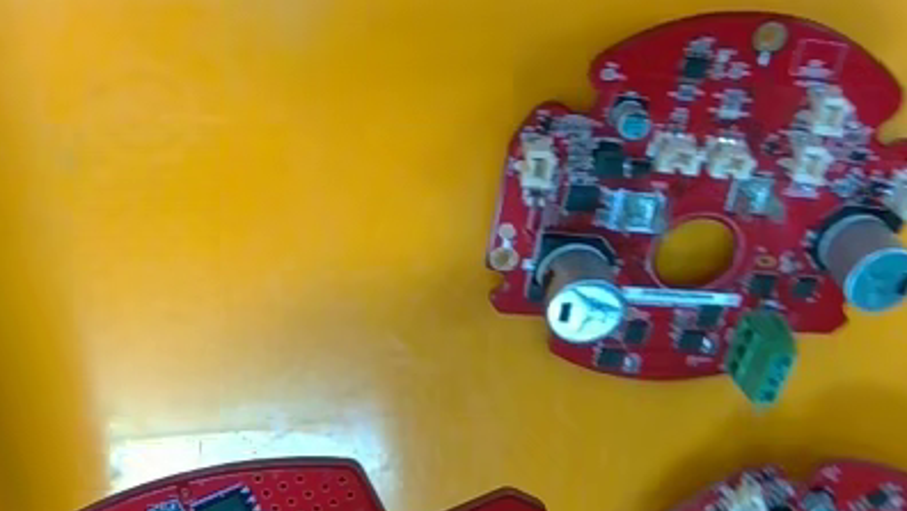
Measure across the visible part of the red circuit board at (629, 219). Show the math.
True size ≈ 8.5 cm
Opposite edges: (493, 269), (879, 130)
Size in pixels = √((879 − 493)² + (269 − 130)²) = 410 px
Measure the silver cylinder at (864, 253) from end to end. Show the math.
True size ≈ 2.1 cm
Opposite edges: (841, 220), (898, 303)
Size in pixels = √((898 − 841)² + (303 − 220)²) = 101 px
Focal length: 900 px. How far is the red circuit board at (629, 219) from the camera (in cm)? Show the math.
Distance = focal length × true size ÷ size in pixels = 900 × 8.5 ÷ 410 = 18.7 cm
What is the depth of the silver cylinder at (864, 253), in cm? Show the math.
Distance = focal length × true size ÷ size in pixels = 900 × 2.1 ÷ 101 = 18.7 cm
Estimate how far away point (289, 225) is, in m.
0.193
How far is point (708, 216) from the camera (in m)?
0.192
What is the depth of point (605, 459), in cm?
22.9
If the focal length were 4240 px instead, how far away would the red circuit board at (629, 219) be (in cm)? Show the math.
Distance = focal length × true size ÷ size in pixels = 4240 × 8.5 ÷ 410 = 87.9 cm
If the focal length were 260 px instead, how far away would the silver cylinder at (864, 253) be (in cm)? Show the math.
Distance = focal length × true size ÷ size in pixels = 260 × 2.1 ÷ 101 = 5.4 cm
